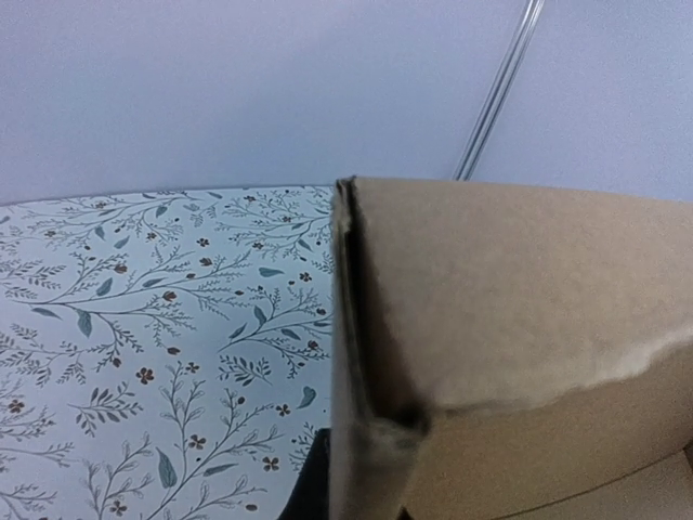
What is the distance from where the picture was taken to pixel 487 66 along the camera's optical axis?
71.5cm

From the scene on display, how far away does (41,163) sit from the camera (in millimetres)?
390

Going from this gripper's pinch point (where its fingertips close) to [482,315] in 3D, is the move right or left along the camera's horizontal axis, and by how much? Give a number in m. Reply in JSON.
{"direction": "right", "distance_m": 0.019}

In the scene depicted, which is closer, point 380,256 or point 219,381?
point 380,256

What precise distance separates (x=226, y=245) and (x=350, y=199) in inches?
16.94

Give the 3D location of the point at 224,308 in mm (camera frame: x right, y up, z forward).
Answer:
(-129, -58, 385)

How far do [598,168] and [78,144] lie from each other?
0.909m

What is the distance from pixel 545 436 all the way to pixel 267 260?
397 millimetres

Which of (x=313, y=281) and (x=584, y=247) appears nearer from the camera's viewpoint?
(x=584, y=247)

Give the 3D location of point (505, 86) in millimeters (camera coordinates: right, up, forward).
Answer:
(380, 396, 751)

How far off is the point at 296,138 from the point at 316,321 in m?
0.336

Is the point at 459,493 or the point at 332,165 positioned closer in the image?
the point at 459,493

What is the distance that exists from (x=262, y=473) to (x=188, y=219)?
36.0cm

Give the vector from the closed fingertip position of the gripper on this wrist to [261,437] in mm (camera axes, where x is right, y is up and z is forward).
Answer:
(-69, -101, 189)

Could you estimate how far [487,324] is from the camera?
48mm

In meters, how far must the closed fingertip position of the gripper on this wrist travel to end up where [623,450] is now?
0.181

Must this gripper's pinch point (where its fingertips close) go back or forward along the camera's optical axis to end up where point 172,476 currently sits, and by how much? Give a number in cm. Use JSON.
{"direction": "forward", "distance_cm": 13.5}

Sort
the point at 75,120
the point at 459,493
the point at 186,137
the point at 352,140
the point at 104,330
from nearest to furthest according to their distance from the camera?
the point at 459,493
the point at 104,330
the point at 75,120
the point at 186,137
the point at 352,140

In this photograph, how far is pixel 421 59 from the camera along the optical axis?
622mm

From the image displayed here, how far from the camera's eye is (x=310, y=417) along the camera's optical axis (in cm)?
31.2

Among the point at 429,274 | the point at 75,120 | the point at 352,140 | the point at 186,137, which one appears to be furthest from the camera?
the point at 352,140

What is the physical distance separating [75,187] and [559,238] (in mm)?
587

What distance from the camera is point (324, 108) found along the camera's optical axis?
1.953 ft

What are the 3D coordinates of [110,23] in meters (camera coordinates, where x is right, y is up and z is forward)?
(-0.292, 0.291, 0.339)

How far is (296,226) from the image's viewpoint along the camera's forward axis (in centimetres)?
55.4

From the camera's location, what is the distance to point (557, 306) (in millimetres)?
51

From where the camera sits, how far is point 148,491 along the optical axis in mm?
211
